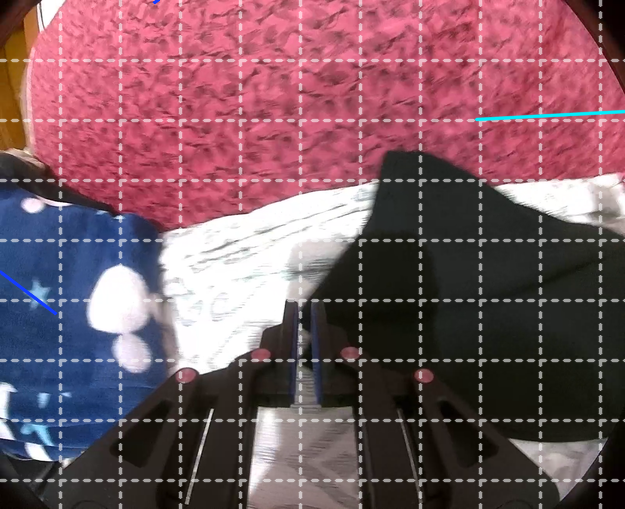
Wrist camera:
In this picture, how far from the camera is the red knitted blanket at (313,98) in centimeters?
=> 14.2
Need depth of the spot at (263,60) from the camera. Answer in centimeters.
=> 12.3
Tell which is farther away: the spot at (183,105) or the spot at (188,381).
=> spot at (183,105)
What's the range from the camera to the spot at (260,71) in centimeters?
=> 12.9
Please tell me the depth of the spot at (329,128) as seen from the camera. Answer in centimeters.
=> 15.6
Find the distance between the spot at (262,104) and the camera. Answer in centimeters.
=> 14.7
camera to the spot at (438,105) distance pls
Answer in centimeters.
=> 12.9
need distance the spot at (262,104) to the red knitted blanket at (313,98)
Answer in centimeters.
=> 3.6
